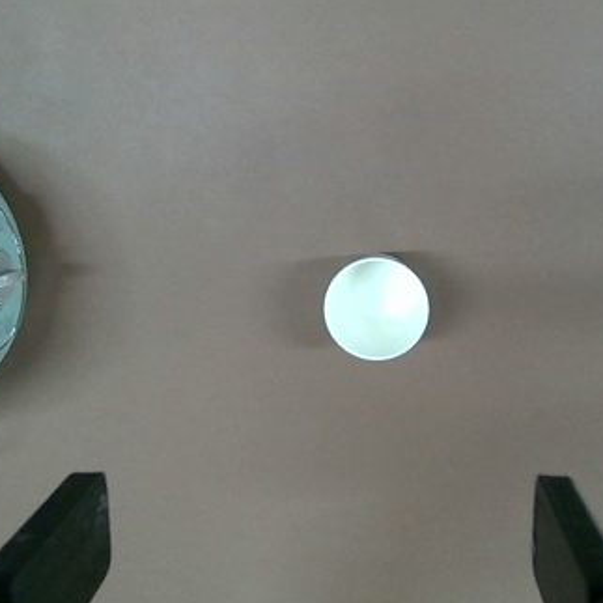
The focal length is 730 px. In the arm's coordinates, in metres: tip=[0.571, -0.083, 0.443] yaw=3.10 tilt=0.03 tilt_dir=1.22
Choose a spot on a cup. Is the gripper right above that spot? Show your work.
Cup: at (374, 303)
Spot straight below the gripper: (357, 263)
Gap right in the picture: about 0.012 m
Gap up in the picture: about -0.032 m
Picture right, in the arm's axes = (cos(yaw), sin(yaw)) = (cos(3.10), sin(3.10)) = (-0.999, 0.042)
Picture up, in the arm's axes = (-sin(yaw), cos(yaw)) = (-0.042, -0.999)
Move = gap right * picture right + gap up * picture up = 0.012 * (-0.999, 0.042) + (-0.032) * (-0.042, -0.999) = (-0.011, 0.032) m
Target = tip + move = (0.571, -0.083) + (-0.011, 0.032) = (0.560, -0.051) m
Distance to move = sqrt((-0.011)^2 + 0.032^2) = 0.034 m
Lined up (within 0.02 m)? 0.034 >= 0.02, so no
